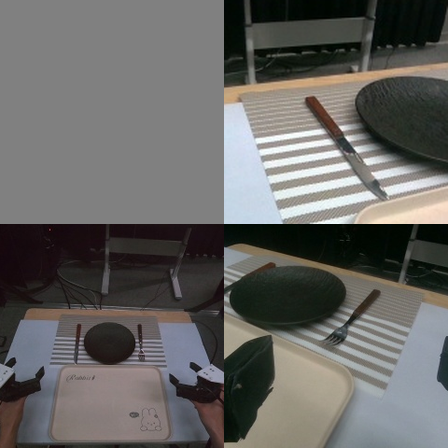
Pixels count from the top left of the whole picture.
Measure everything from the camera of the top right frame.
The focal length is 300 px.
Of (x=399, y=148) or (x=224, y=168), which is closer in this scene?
(x=224, y=168)

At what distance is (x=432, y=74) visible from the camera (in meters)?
0.574

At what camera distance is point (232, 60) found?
209.1 cm

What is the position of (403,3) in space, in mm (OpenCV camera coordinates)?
(511, -842, 2441)

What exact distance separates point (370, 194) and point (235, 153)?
0.151 m

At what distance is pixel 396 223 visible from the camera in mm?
258

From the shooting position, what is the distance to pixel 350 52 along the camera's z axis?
248.3cm

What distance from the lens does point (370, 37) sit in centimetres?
190.6

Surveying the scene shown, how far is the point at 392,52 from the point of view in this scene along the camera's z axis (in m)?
2.578

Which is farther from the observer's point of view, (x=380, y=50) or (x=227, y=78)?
(x=380, y=50)

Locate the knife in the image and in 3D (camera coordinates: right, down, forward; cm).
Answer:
(348, 146), at (1.3, 4.0, 34.2)

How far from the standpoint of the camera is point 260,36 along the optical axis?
1.724m

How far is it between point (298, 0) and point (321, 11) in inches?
7.52

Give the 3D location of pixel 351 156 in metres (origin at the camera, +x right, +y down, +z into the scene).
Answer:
(0.016, 0.049, 0.329)

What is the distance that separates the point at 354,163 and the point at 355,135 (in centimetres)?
5.3

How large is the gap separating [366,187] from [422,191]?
0.054 m

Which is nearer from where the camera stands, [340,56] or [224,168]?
[224,168]

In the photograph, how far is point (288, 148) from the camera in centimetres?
33.5
